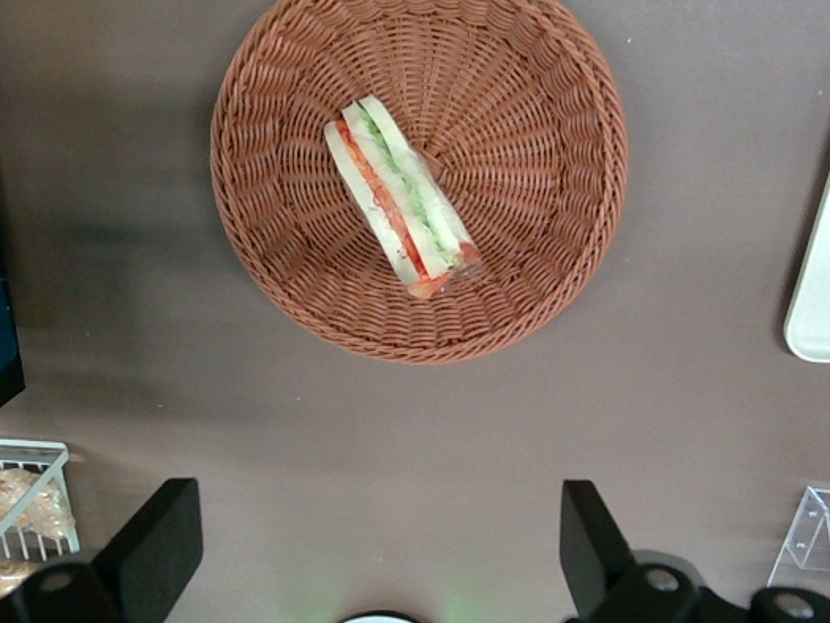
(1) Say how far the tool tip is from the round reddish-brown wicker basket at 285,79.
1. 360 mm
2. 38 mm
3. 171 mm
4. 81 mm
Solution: 1. 360 mm
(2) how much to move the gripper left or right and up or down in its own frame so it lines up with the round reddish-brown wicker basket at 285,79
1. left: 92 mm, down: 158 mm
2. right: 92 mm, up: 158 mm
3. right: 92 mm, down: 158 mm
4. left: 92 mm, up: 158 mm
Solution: 4. left: 92 mm, up: 158 mm
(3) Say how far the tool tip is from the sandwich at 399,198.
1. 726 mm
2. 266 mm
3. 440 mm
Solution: 2. 266 mm
